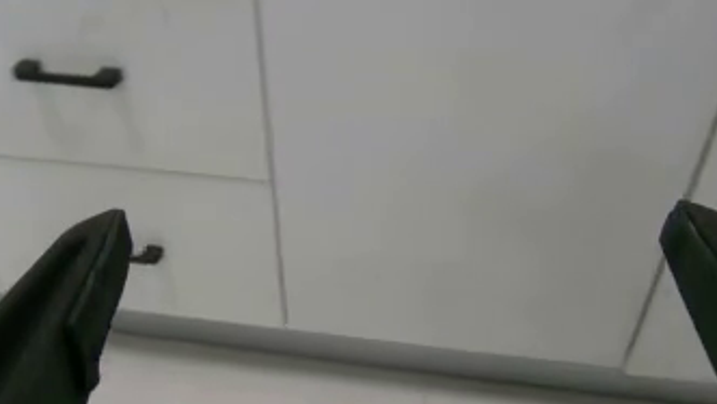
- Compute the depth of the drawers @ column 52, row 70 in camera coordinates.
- 673 mm
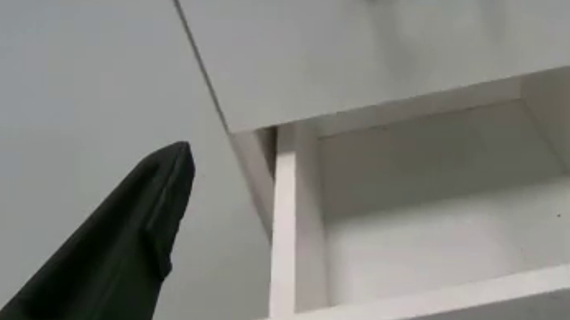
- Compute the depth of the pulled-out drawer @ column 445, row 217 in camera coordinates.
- 557 mm
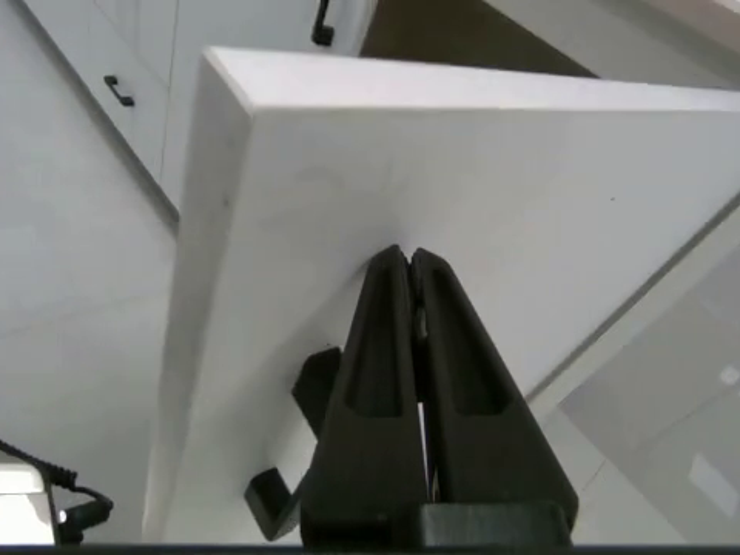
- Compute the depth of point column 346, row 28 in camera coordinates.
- 573 mm
